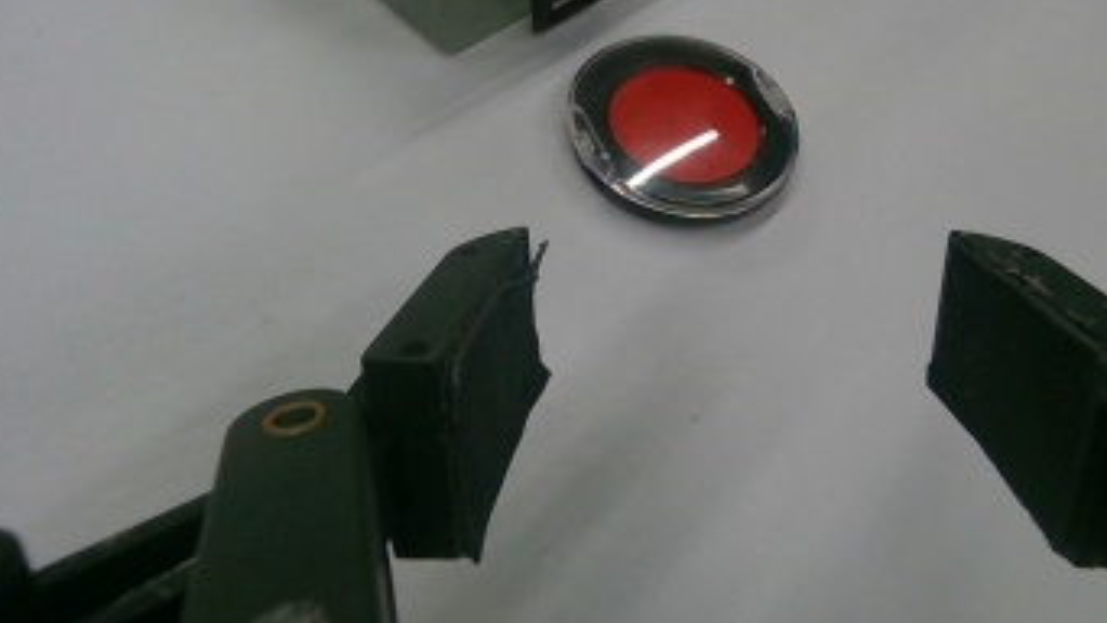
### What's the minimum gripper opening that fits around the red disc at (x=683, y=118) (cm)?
~3.9 cm.

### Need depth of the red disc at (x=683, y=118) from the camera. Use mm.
~186 mm.

